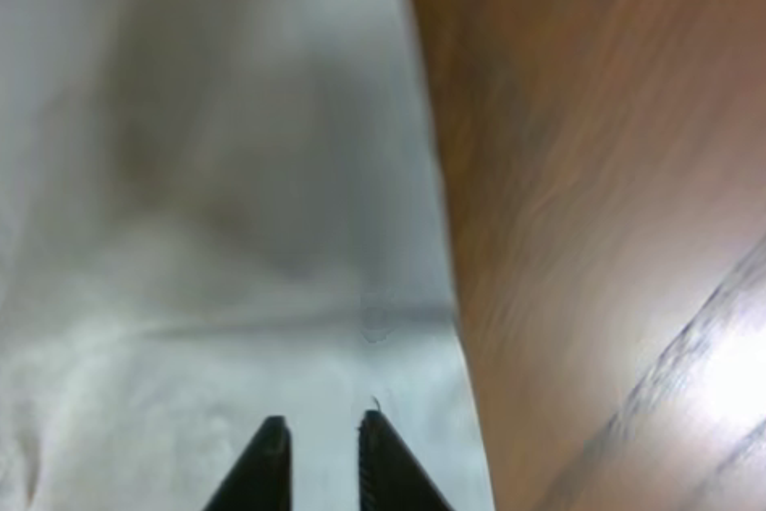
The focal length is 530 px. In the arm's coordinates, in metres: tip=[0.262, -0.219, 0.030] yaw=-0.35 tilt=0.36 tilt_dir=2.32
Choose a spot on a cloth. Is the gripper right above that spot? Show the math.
Cloth: at (128, 267)
Spot straight below the gripper: (370, 364)
Gap right in the picture ≈ -0.068 m
Gap up in the picture ≈ 0.019 m
Picture right, in the arm's axes = (cos(yaw), sin(yaw)) = (cos(-0.35), sin(-0.35)) = (0.939, -0.343)
Picture up, in the arm's axes = (-sin(yaw), cos(yaw)) = (0.343, 0.939)
Move = gap right × picture right + gap up × picture up = -0.068 × (0.939, -0.343) + 0.019 × (0.343, 0.939) = (-0.057, 0.041) m
Goal = tip + move = (0.262, -0.219) + (-0.057, 0.041) = (0.205, -0.178) m
Length of the move = √((-0.057)² + 0.041²) = 0.070 m
Lined up (within 0.02 m)? 0.070 ≥ 0.02, so no
